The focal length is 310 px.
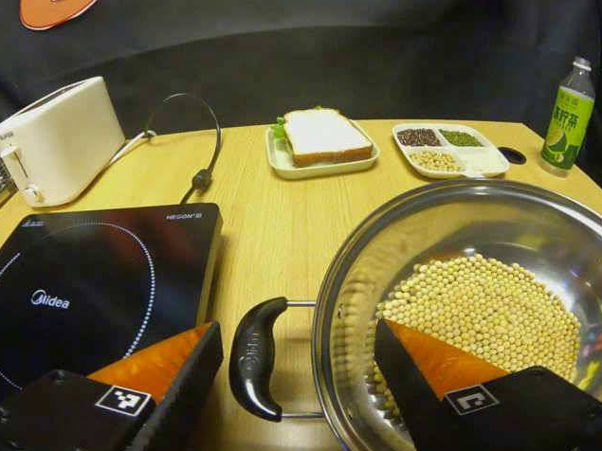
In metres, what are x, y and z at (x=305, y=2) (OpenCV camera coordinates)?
(0.007, -0.467, 0.417)

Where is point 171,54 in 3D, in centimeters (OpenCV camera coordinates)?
(-25.9, -37.3, 46.3)

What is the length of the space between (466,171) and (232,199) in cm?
28.1

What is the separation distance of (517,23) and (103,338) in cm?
86.8

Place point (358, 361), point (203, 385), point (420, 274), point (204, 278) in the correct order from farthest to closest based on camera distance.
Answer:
1. point (420, 274)
2. point (204, 278)
3. point (358, 361)
4. point (203, 385)

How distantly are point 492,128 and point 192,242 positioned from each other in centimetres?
54.3

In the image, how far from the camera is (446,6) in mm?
401

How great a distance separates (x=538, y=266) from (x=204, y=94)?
0.620 m

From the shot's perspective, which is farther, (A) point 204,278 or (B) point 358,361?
(A) point 204,278

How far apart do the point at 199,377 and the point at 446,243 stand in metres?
0.208

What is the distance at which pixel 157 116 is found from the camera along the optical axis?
1.794 ft

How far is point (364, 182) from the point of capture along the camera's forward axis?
0.346 meters

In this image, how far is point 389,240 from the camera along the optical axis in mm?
201

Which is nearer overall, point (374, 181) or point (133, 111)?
point (374, 181)

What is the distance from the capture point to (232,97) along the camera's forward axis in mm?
541

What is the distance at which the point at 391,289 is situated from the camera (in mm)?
212

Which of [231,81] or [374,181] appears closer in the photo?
[374,181]

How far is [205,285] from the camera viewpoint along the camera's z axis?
0.197 metres

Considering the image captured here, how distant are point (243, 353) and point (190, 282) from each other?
0.082m

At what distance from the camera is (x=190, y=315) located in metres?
0.173

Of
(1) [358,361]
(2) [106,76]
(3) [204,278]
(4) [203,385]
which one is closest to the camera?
(4) [203,385]

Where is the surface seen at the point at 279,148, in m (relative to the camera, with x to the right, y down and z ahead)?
(-0.032, -0.126, 0.422)

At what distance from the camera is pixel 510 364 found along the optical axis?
0.485ft
